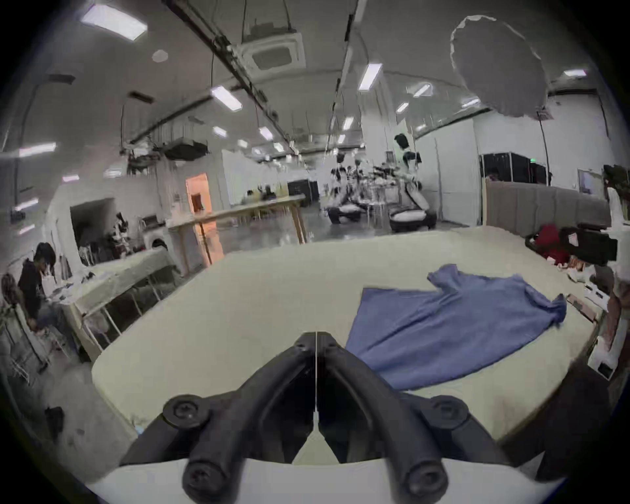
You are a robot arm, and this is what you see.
Need depth of pixel (358, 348) from the camera. 34.7 centimetres
What's the z-distance of pixel (448, 387) from the camera? 21.5 centimetres
What depth does the camera see pixel (330, 287) at? 62.8 centimetres
